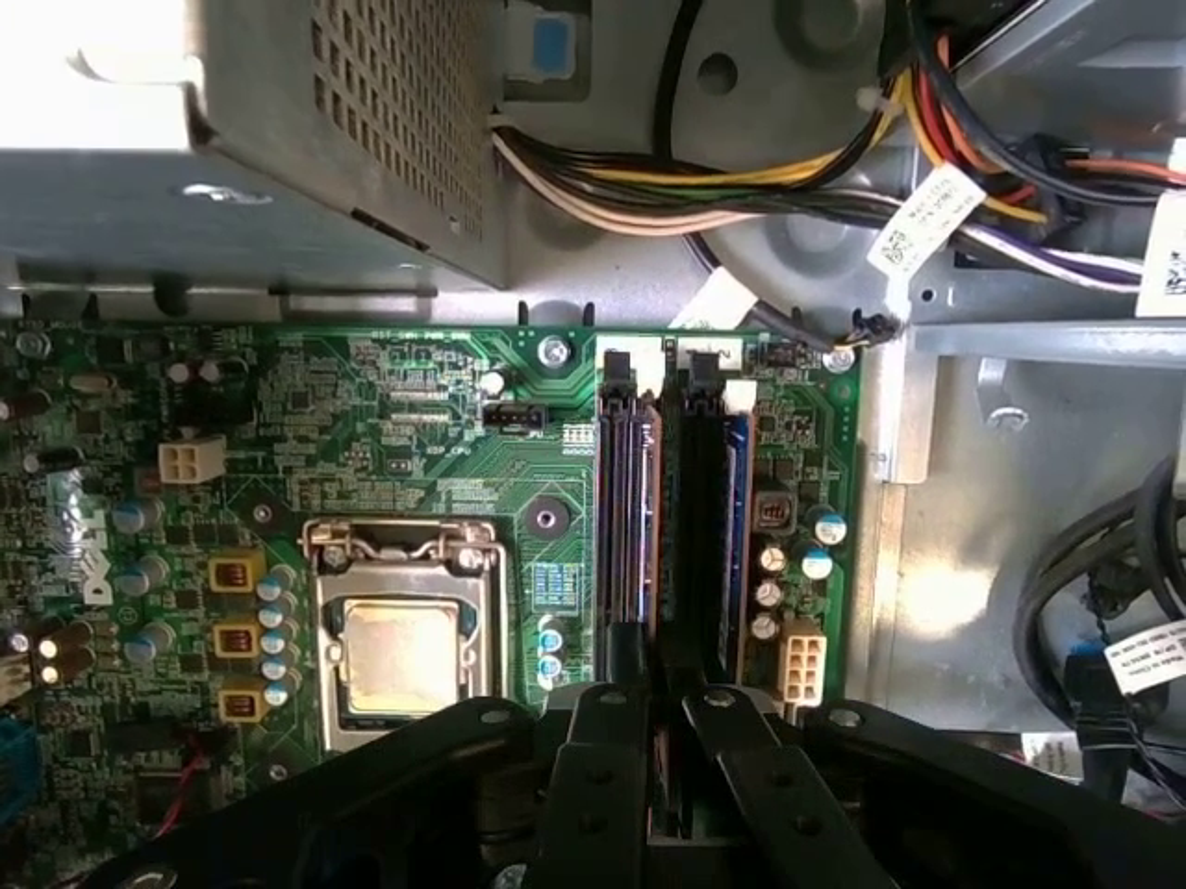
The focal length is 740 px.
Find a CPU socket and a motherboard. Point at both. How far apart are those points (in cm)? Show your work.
CPU socket: at (410, 588), depth ≈ 19.2 cm
Motherboard: at (290, 538), depth ≈ 19.4 cm
Offset in the image plane ≈ 3.5 cm
Depth offset = 19.4 - 19.2 = 0.2 cm
Total distance = sqrt(offset in the image plane^2 + depth offset^2) = sqrt(3.5^2 + 0.2^2) = 3.5 cm
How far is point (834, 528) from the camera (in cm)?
18.6
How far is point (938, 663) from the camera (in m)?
0.218
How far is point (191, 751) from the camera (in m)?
0.203
